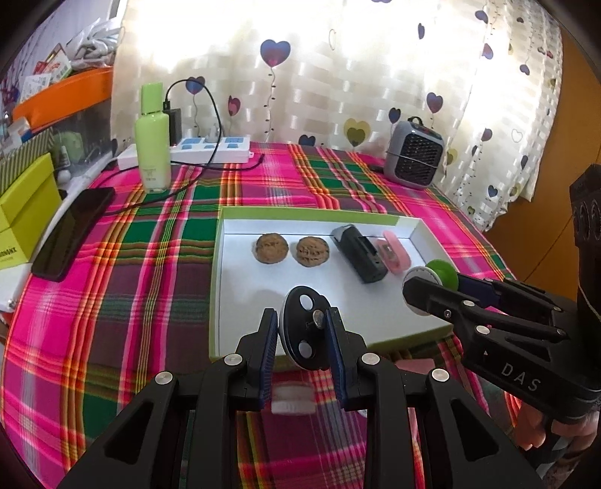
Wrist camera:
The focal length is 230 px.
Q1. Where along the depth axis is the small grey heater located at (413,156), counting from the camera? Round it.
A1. 38 centimeters

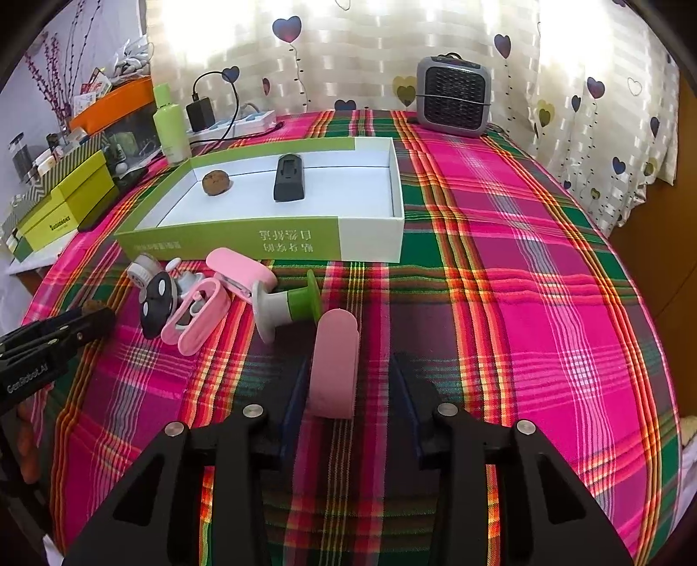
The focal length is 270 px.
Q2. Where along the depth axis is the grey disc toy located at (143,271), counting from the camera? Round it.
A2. 15 centimeters

